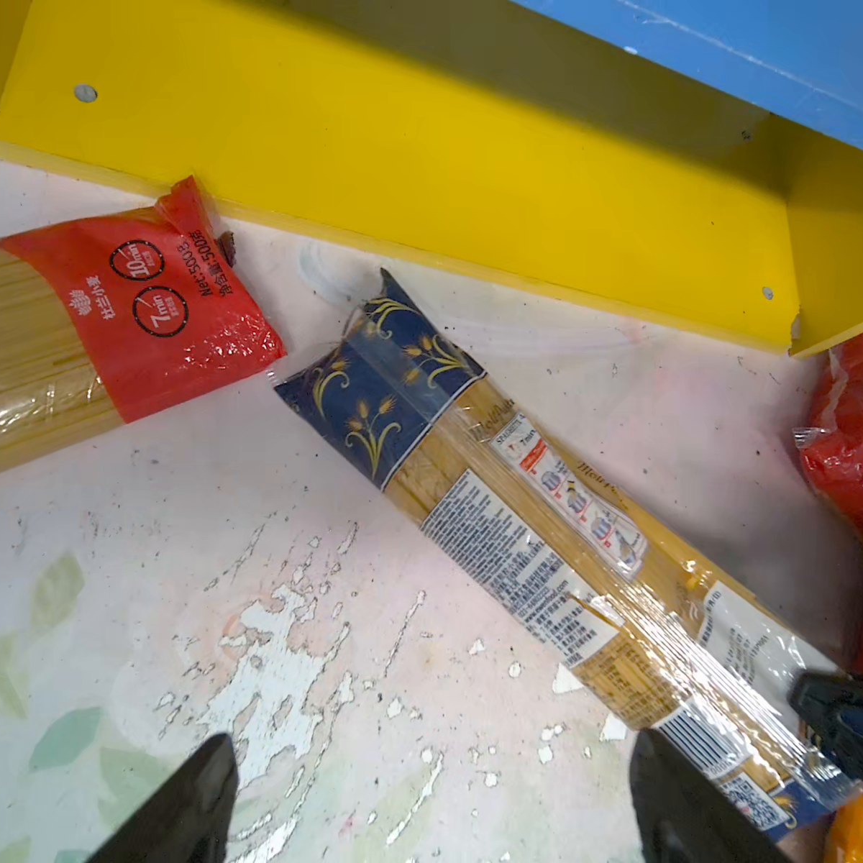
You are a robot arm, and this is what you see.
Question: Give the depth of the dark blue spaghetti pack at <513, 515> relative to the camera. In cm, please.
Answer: Approximately 20.0 cm.

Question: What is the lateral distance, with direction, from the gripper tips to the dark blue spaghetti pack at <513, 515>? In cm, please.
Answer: Roughly 3.6 cm to the right.

